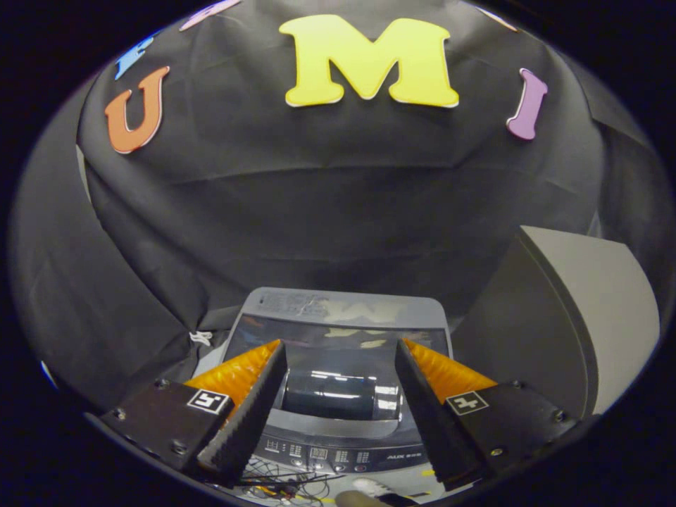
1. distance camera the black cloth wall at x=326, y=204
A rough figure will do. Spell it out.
Five hundred forty-six millimetres.
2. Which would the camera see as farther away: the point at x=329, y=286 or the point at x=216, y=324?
The point at x=216, y=324.
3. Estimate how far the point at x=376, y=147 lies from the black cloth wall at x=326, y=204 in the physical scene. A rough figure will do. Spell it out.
Two hundred millimetres.
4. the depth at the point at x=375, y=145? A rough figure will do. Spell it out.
Four hundred twenty-nine millimetres.
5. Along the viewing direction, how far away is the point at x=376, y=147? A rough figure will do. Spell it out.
Four hundred thirty-three millimetres.
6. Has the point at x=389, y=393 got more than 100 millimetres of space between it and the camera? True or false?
True.
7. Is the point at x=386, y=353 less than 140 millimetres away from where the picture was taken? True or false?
False.
